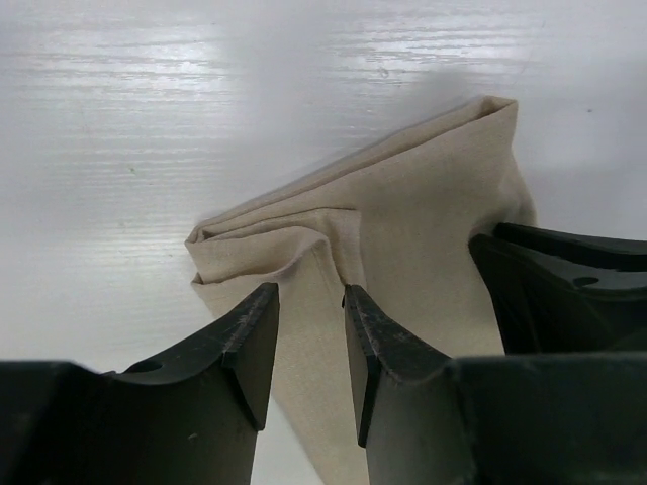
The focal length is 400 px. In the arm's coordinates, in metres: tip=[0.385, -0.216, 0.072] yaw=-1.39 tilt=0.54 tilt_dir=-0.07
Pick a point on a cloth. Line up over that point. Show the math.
Cloth: at (382, 221)
Spot straight below the gripper: (301, 251)
Gap right in the picture ≈ 0.042 m
Gap up in the picture ≈ 0.011 m
Picture right, in the arm's axes = (cos(yaw), sin(yaw)) = (cos(-1.39), sin(-1.39)) = (0.180, -0.984)
Picture up, in the arm's axes = (-sin(yaw), cos(yaw)) = (0.984, 0.180)
Move = gap right * picture right + gap up * picture up = 0.042 * (0.180, -0.984) + 0.011 * (0.984, 0.180) = (0.018, -0.039) m
New position = tip + move = (0.385, -0.216) + (0.018, -0.039) = (0.403, -0.255) m
Distance to move = sqrt(0.018^2 + (-0.039)^2) = 0.043 m
Lined up already (within 0.02 m)? 0.043 >= 0.02, so no
